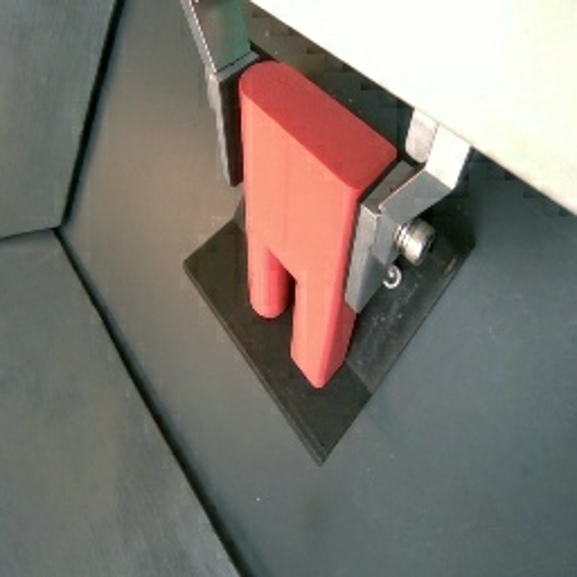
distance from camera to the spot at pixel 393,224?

I'd estimate 10.3cm.

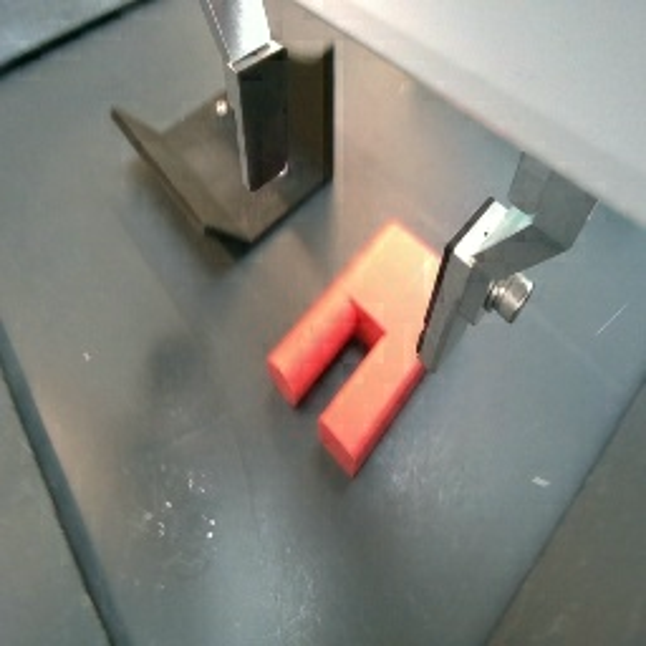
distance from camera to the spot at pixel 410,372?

I'd estimate 19.7cm.

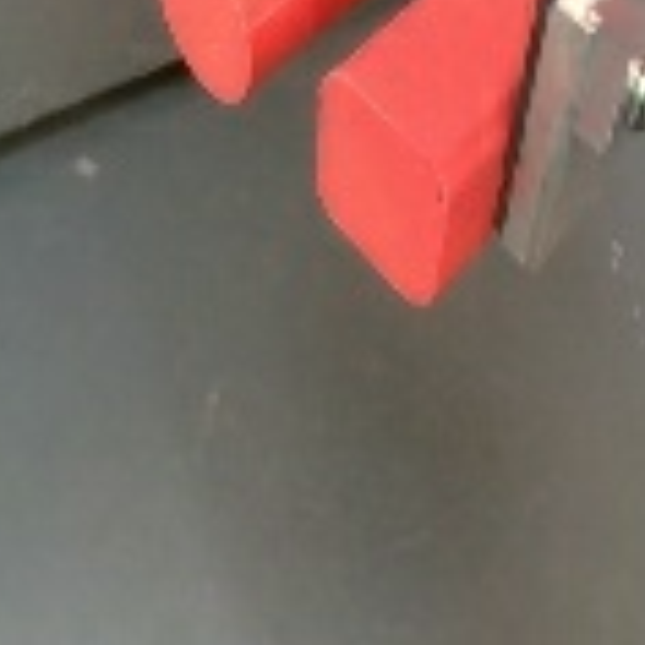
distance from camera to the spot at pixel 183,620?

I'd estimate 20.9cm.

